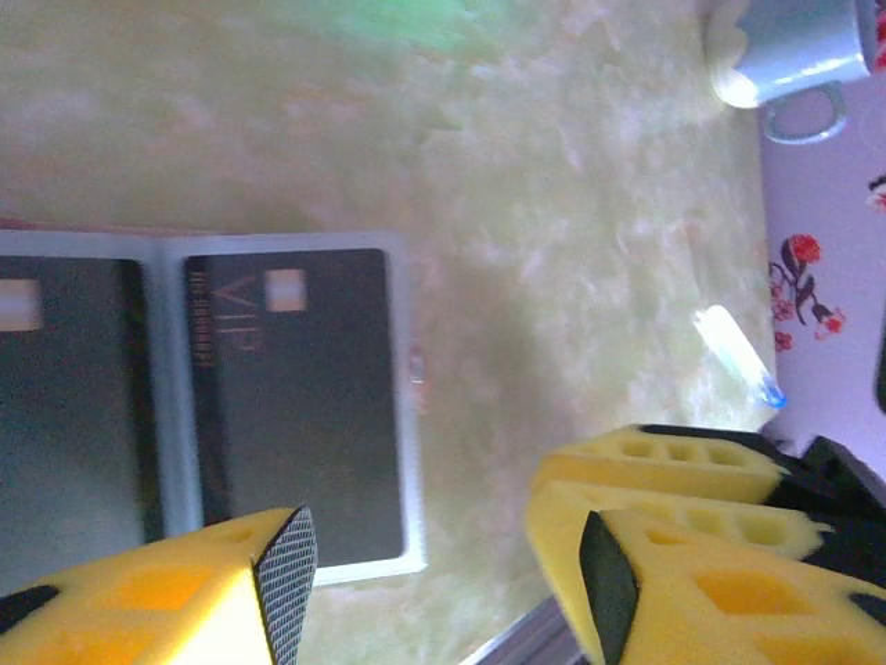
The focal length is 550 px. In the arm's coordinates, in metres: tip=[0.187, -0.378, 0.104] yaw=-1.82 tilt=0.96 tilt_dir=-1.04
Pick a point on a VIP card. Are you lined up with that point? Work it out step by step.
VIP card: at (299, 403)
Spot straight below the gripper: (267, 461)
Offset right in the image ≈ 0.006 m
Offset up in the image ≈ 0.015 m
Image right, in the arm's axes = (cos(yaw), sin(yaw)) = (cos(-1.82), sin(-1.82)) = (-0.247, -0.969)
Image up, in the arm's axes = (-sin(yaw), cos(yaw)) = (0.969, -0.247)
Move = offset right × image right + offset up × image up = 0.006 × (-0.247, -0.969) + 0.015 × (0.969, -0.247) = (0.013, -0.010) m
Goal = tip + move = (0.187, -0.378) + (0.013, -0.010) = (0.200, -0.388) m
Distance to move = √(0.013² + (-0.010)²) = 0.016 m
Lined up (within 0.02 m)? 0.016 < 0.02, so yes
